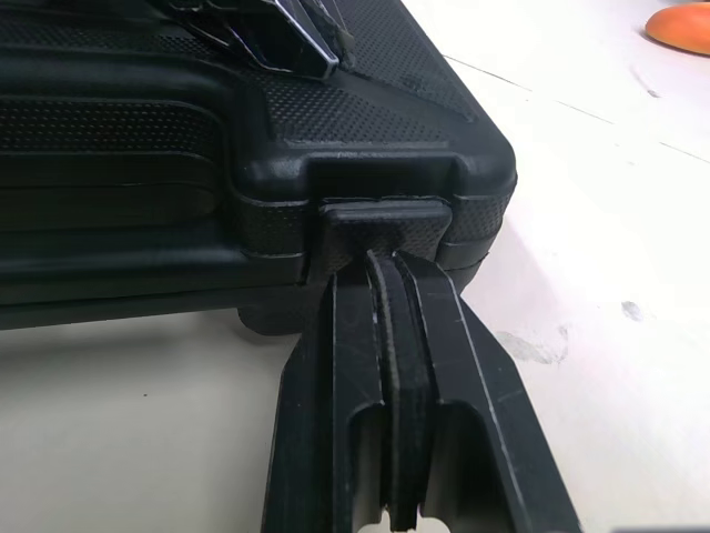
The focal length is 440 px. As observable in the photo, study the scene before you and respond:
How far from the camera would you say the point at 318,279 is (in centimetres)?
9.5

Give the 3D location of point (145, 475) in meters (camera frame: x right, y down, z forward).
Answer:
(-0.049, 0.050, 0.102)

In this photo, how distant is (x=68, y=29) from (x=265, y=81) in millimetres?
39

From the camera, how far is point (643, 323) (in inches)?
6.28

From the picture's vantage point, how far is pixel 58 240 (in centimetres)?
8.3

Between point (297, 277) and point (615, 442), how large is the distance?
4.22 inches

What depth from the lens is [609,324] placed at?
15.7 cm

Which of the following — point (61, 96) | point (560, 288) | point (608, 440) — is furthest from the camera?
point (560, 288)

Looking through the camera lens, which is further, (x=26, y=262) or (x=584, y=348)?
(x=584, y=348)

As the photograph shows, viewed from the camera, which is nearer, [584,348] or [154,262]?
[154,262]

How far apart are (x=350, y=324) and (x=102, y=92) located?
0.210 ft

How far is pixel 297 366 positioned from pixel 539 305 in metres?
0.122

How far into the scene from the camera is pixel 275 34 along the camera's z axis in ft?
0.301

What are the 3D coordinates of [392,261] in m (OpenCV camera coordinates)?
(0.007, -0.001, 0.082)

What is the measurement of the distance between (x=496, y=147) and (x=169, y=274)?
0.249 feet

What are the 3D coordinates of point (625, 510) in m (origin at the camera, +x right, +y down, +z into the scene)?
(0.073, 0.066, 0.114)

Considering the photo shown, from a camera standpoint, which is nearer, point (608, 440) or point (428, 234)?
point (428, 234)

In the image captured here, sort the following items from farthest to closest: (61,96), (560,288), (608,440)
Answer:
(560,288), (608,440), (61,96)

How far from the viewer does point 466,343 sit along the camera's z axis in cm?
6.4

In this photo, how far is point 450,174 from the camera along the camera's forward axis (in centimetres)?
9.3

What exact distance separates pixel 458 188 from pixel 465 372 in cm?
4.7

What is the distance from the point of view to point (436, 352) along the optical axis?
0.062m

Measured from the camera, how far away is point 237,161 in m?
0.084
